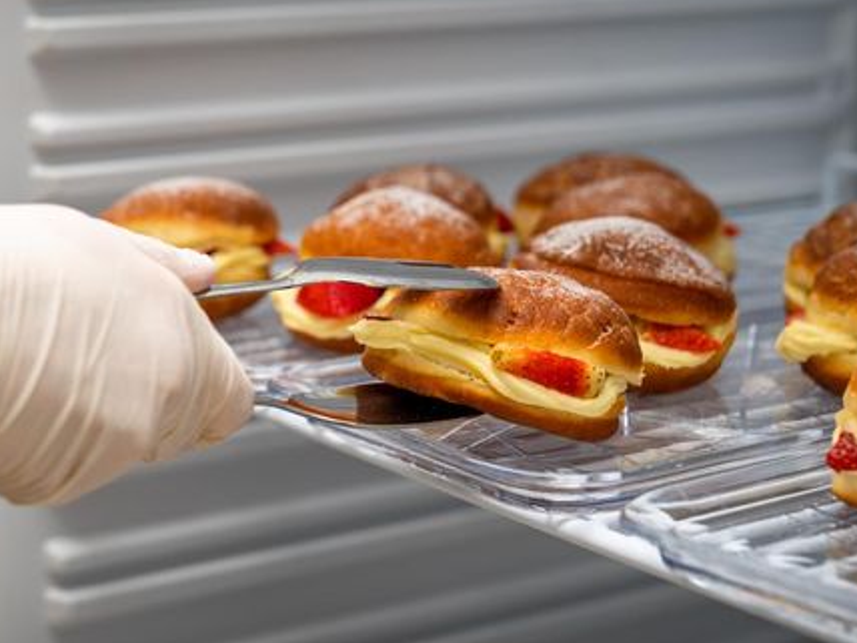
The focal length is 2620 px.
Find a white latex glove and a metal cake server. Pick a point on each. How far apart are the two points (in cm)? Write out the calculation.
White latex glove: pixel (75, 345), depth ≈ 84.8 cm
Metal cake server: pixel (363, 275), depth ≈ 93.2 cm
Difference across the image ≈ 9.9 cm
Depth difference = 93.2 − 84.8 = 8.4 cm
Distance = √(difference across the image² + depth difference²) = √(9.9² + 8.4²) = 13.0 cm
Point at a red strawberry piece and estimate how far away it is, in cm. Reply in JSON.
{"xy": [549, 371], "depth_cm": 93.5}
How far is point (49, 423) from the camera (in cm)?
84.6
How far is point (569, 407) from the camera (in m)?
0.93
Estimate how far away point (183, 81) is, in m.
1.24
